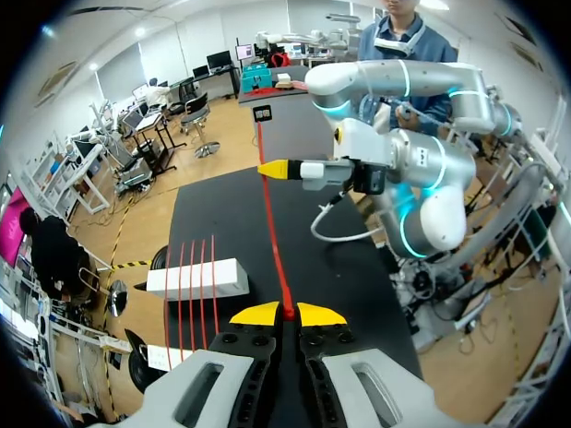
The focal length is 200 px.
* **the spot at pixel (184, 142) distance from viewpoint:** 2.7 meters
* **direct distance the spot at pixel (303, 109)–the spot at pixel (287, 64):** 2.5 meters
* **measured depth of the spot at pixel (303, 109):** 1.6 meters
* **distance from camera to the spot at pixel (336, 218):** 0.6 meters
